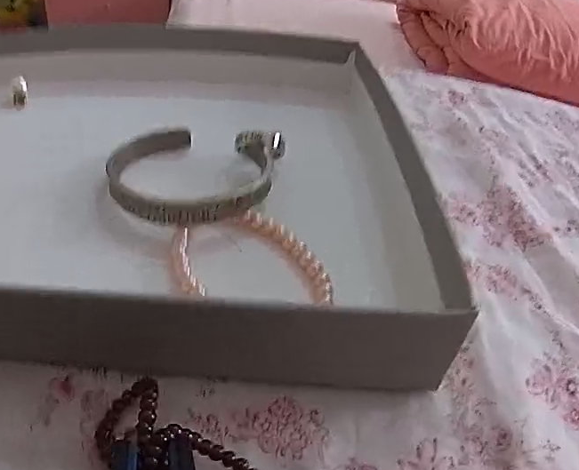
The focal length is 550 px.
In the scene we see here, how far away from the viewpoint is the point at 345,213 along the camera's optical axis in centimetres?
22.4

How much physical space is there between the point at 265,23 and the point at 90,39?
1118 millimetres

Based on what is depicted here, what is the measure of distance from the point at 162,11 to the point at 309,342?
72.84 inches

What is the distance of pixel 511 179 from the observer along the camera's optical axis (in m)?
0.272

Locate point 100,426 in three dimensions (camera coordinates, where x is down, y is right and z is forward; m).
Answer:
(0.052, -0.050, 0.135)

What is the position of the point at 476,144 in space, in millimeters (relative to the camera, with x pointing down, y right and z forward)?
(-52, 106, 294)

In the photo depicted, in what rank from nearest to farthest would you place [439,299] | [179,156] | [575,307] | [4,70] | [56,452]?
[56,452]
[439,299]
[575,307]
[179,156]
[4,70]

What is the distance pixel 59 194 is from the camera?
0.213 meters

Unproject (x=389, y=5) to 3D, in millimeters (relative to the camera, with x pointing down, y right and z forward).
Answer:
(-705, 336, 1581)

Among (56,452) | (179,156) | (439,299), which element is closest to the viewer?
(56,452)

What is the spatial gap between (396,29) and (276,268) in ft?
4.526

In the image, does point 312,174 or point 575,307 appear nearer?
point 575,307

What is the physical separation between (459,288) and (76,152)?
0.580ft

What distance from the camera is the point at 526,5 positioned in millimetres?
1048

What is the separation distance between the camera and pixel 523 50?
98.2cm

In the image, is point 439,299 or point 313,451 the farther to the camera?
point 439,299

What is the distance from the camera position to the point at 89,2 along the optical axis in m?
1.697

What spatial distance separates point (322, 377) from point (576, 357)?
106 mm

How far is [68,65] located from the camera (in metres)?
0.292

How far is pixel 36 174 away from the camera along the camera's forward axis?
0.222 m

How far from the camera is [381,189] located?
0.233 metres

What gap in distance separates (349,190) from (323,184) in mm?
11

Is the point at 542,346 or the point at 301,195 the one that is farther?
the point at 301,195
